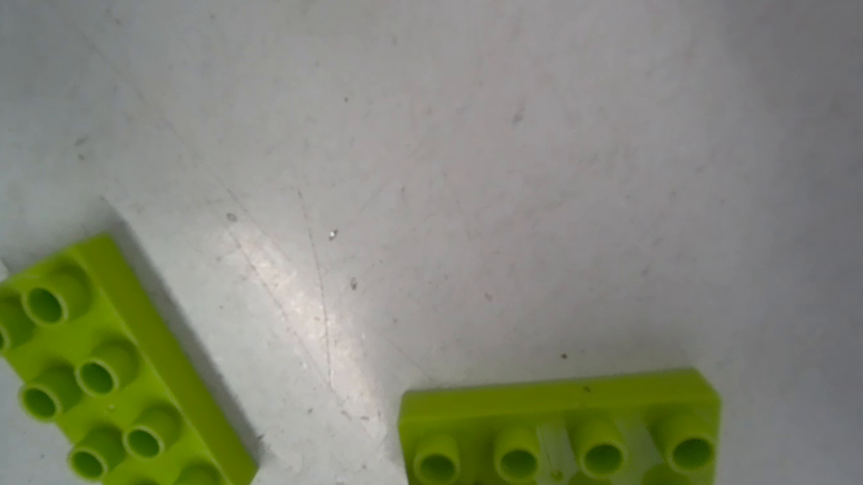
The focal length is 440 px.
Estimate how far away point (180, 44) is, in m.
0.079
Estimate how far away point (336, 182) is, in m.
0.085
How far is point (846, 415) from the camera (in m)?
0.094
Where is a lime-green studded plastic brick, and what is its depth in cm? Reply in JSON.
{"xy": [69, 319], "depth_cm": 8.4}
